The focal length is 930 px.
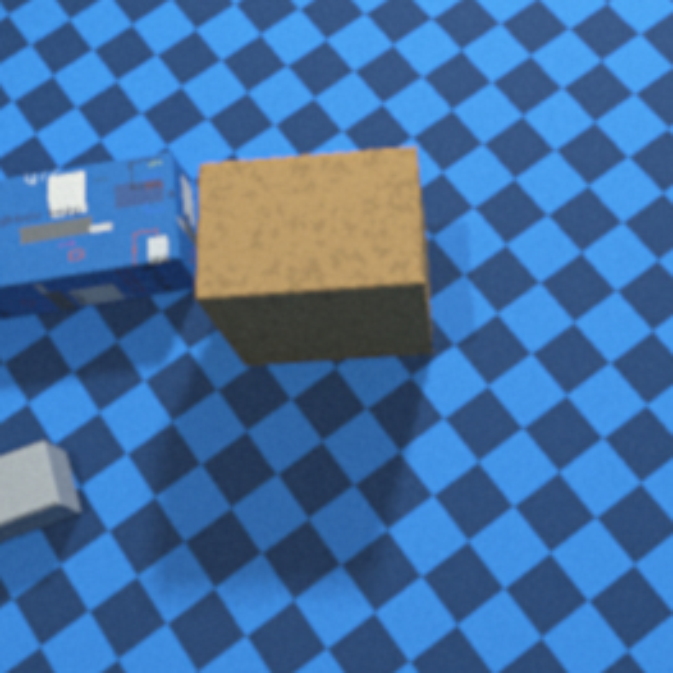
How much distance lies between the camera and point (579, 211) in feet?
1.415

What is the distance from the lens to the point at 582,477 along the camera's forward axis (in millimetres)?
388

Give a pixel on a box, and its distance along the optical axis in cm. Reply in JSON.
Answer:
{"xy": [316, 257], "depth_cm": 35.2}

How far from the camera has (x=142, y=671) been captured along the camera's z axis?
0.387m

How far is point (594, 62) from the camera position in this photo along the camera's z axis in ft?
1.502

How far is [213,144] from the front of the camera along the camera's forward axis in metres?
0.472
